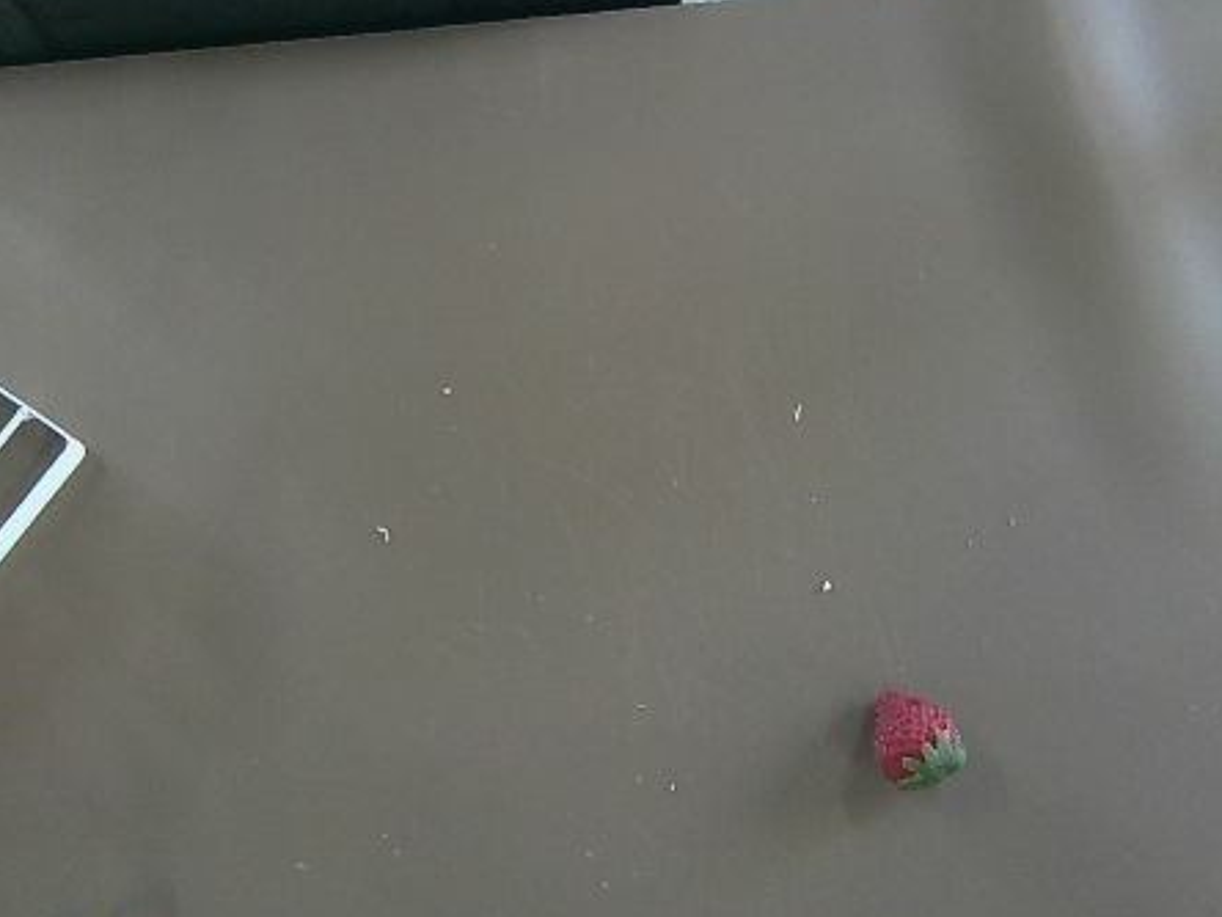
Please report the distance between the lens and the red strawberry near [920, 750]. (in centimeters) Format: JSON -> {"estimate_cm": 46.0}
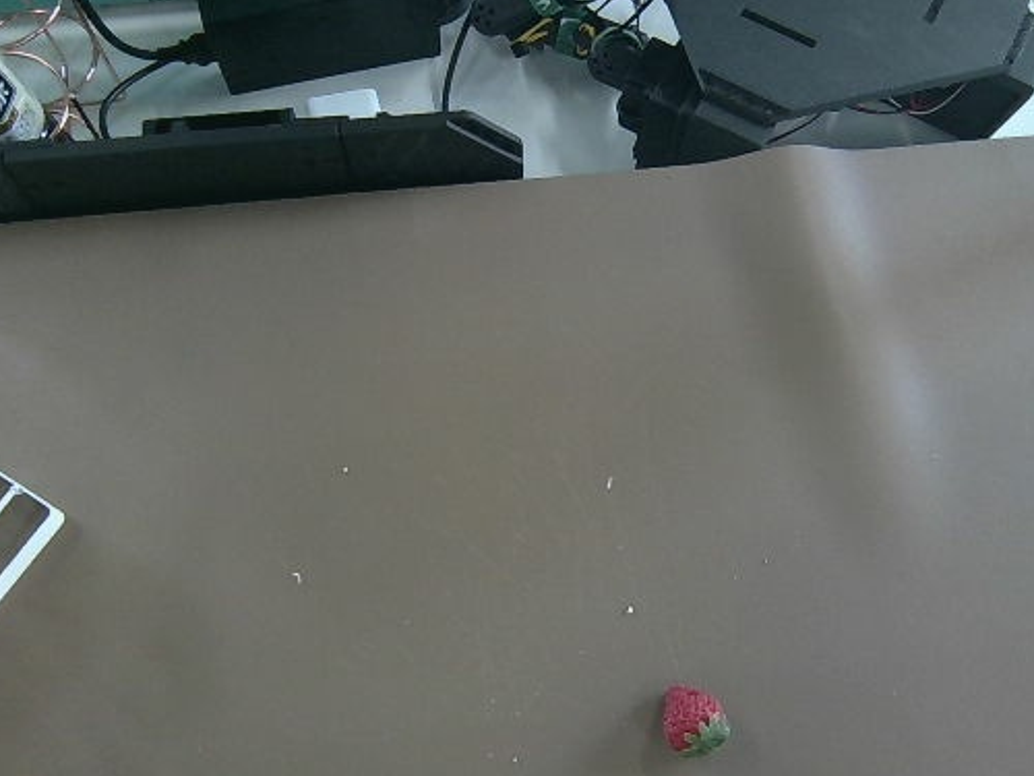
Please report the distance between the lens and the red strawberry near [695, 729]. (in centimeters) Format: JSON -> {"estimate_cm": 47.2}
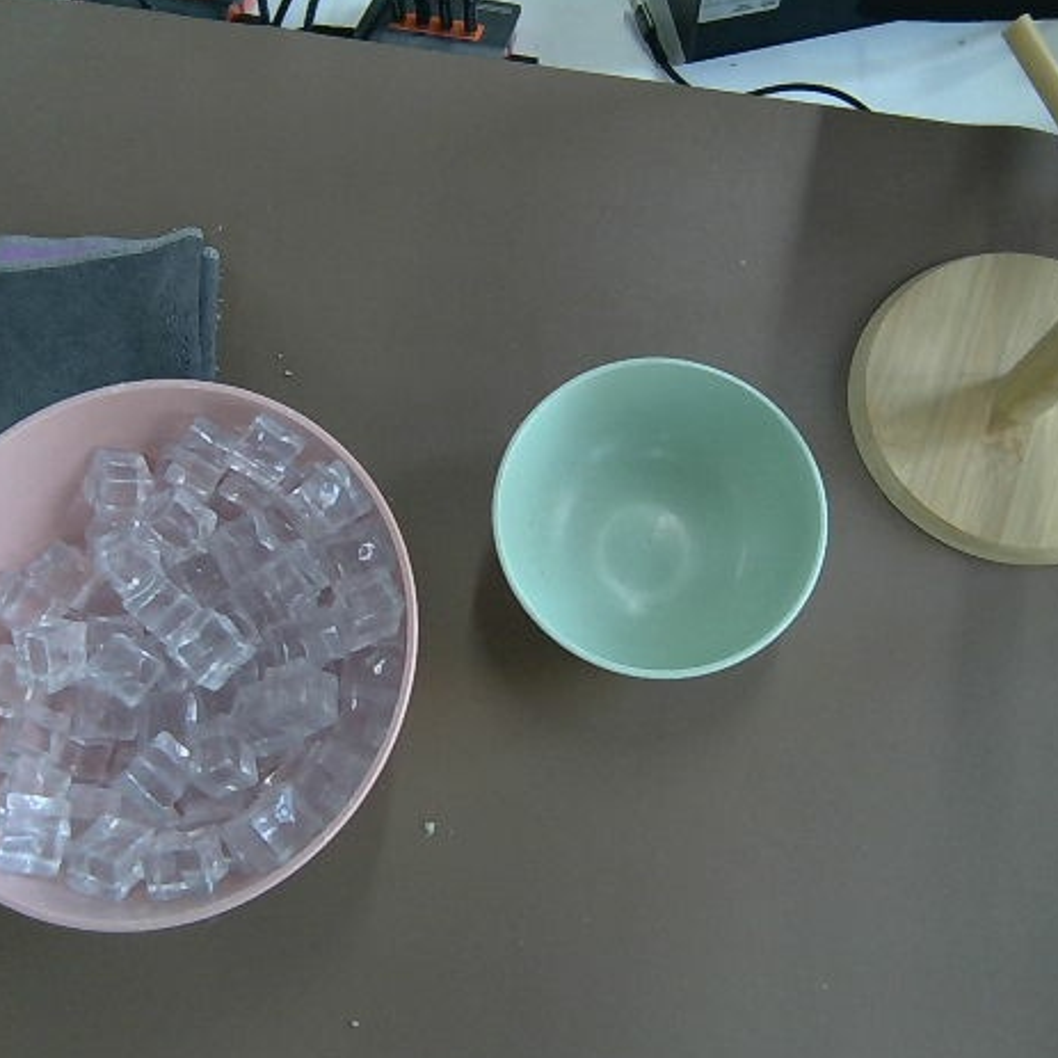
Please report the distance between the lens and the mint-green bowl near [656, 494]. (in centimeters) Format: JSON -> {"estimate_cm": 47.3}
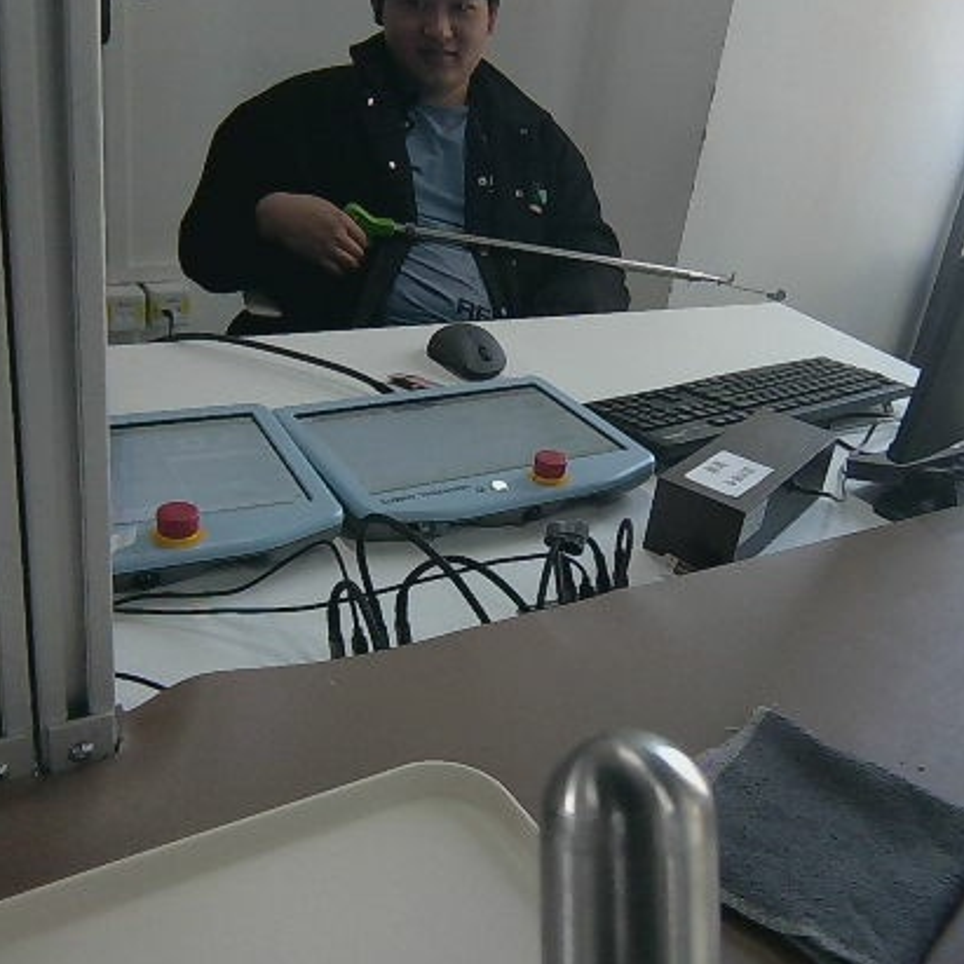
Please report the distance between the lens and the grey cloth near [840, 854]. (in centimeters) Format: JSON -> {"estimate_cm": 47.4}
